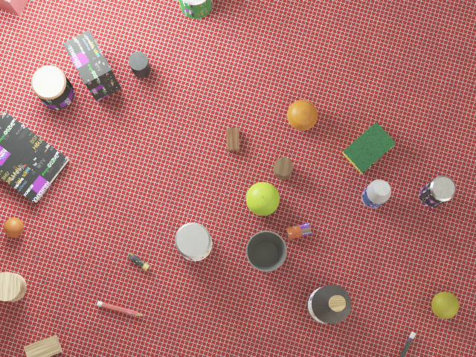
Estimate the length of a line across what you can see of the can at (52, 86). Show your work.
Real span: about 7.0 cm
Endpoints: (40, 98), (65, 76)
Apparent span = sqrt((65 - 40)^2 + (98 - 76)^2) = 33 px
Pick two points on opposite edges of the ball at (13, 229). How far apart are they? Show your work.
Real span: about 4.1 cm
Endpoints: (13, 218), (13, 237)
Apparent span = 237 - 218 = 19 px
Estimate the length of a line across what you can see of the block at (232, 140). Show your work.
Real span: about 4.9 cm
Endpoints: (232, 128), (232, 150)
Apparent span = 150 - 128 = 22 px
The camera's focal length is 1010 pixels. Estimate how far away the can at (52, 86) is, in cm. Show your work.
Distance from the camera = focal length * real span / apparent span = 1010 * 7.0 / 33 = 214.2 cm
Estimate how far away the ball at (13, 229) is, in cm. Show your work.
Distance from the camera = focal length * real span / apparent span = 1010 * 4.1 / 19 = 217.9 cm
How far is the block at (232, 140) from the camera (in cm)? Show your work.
Distance from the camera = focal length * real span / apparent span = 1010 * 4.9 / 22 = 225.0 cm
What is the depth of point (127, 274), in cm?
217.3
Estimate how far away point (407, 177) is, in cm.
220.0
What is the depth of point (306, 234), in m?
2.164
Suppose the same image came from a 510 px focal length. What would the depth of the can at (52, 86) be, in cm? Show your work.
Distance from the camera = focal length * real span / apparent span = 510 * 7.0 / 33 = 108.2 cm
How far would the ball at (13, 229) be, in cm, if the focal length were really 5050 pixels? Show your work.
Distance from the camera = focal length * real span / apparent span = 5050 * 4.1 / 19 = 1089.7 cm
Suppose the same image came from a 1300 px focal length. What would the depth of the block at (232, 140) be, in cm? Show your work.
Distance from the camera = focal length * real span / apparent span = 1300 * 4.9 / 22 = 289.5 cm
